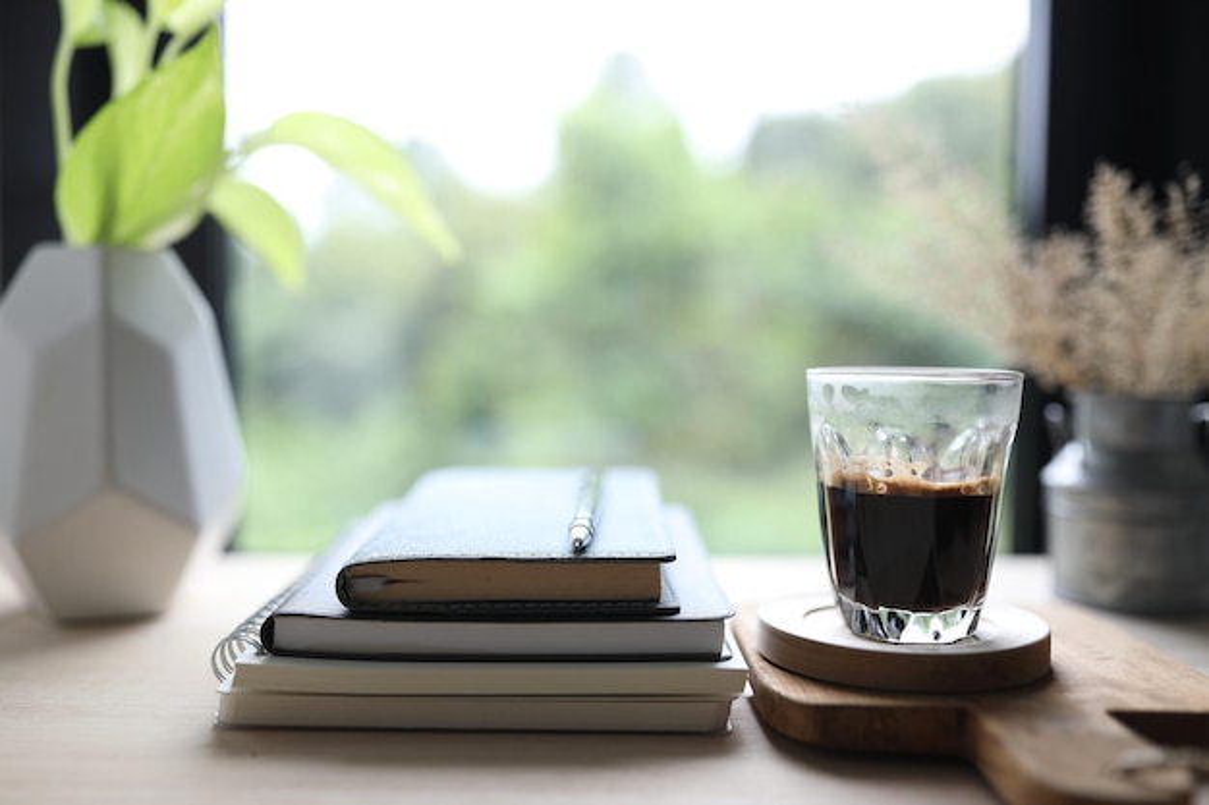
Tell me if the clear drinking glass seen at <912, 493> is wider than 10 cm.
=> no
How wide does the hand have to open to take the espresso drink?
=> 5.5 cm
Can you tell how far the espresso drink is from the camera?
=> 56.0 cm
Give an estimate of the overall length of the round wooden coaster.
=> 9.2 cm
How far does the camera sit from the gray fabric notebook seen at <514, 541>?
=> 57.1 cm
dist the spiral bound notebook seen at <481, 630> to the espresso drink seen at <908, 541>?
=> 13.9 cm
